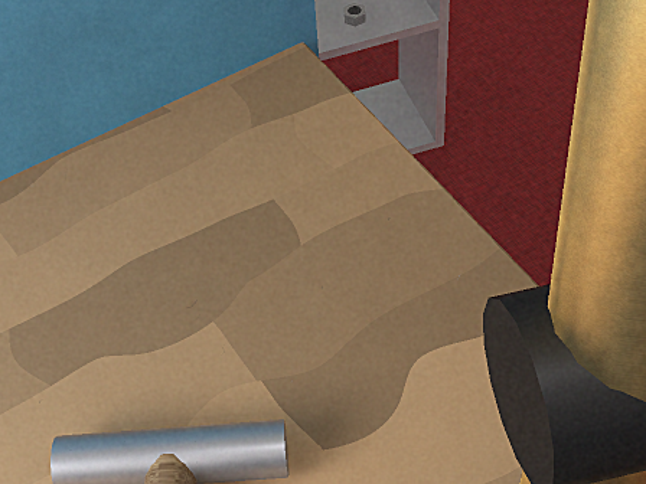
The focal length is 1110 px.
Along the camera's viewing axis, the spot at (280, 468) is 20.5 inches out.
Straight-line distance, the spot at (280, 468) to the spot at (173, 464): 1.9 inches.
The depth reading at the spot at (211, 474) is 20.5 inches.
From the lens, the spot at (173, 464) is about 20.3 inches away.
